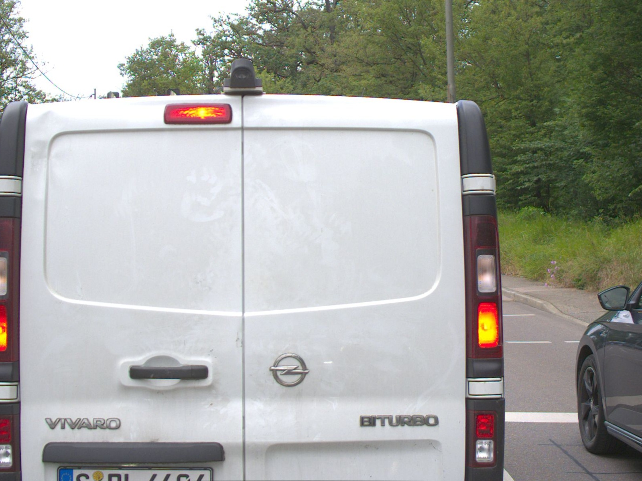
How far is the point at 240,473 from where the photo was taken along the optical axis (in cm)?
462

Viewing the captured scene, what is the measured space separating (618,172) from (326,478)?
31536 millimetres

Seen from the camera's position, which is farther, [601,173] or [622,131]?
[601,173]

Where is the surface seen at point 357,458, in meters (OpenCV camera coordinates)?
(0.12, 0.72, 4.61)

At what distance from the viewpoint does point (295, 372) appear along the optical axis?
461cm

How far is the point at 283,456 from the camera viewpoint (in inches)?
180

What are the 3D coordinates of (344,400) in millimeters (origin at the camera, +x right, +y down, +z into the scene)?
(78, 536, 4645)

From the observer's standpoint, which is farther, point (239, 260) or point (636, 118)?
point (636, 118)

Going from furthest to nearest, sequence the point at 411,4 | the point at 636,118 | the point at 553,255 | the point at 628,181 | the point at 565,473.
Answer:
the point at 411,4, the point at 628,181, the point at 636,118, the point at 553,255, the point at 565,473

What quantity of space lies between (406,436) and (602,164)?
113 feet

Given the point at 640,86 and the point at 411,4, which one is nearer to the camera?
the point at 640,86

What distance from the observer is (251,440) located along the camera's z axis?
14.9ft

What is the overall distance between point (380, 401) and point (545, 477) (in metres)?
3.69

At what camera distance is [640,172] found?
34814 millimetres

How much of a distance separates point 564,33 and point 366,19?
37250 mm

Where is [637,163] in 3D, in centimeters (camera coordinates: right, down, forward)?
(774, -188, 3374)

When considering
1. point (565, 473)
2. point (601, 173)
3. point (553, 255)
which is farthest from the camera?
point (601, 173)

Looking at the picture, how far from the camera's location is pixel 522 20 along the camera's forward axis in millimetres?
41159

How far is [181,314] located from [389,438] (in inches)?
31.8

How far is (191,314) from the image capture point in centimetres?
458

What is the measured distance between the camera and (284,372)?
4.58 m

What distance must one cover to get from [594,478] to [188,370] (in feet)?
13.6

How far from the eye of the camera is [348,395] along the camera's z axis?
462 cm
